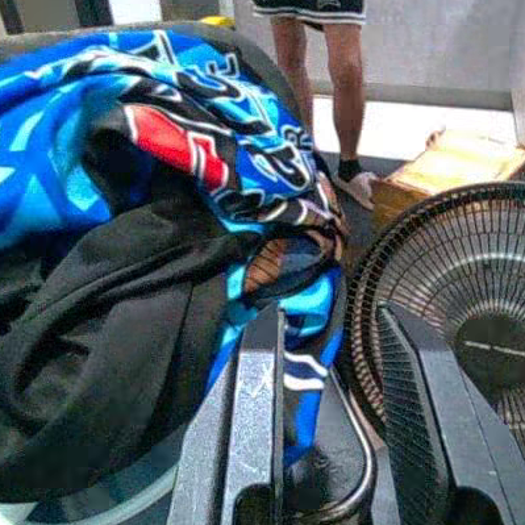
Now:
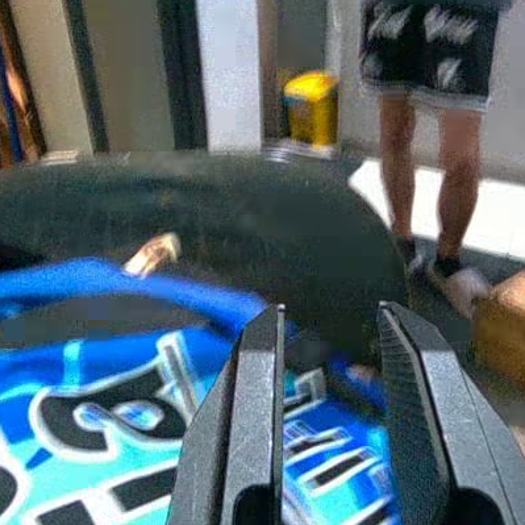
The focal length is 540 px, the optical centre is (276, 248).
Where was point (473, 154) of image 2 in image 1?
[356, 63]
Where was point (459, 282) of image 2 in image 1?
[361, 182]
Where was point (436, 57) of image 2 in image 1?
out of view
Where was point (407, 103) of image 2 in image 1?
[297, 21]
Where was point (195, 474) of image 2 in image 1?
on the gripper
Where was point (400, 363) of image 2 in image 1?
on the gripper
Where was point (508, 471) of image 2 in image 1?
on the gripper
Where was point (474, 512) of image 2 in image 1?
on the gripper
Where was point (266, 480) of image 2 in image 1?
on the gripper
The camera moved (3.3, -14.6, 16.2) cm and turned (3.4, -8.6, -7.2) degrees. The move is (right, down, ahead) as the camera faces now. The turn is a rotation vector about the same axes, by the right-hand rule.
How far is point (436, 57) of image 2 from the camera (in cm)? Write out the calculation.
In image 1: out of view, so can't triangulate
Depth by eye: about 109.5 cm
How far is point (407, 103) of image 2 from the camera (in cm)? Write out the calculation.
In image 1: (297, 21)
Lens distortion: small
Without the rotation = (297, 21) rotated by (-3.4, 8.6, 7.2) degrees = (404, 63)
Disparity in y = 63 - 103 = -40 px
Pixels from centre = 63 - 248 = -185 px
Depth = (focal length * move down - pixels from centre * move ahead) / disparity = (540 * (-14.6) - (-185) * 16.2) / (-40) = (-7884 - (-2997)) / (-40) = -4887 / (-40) = 122.2 cm
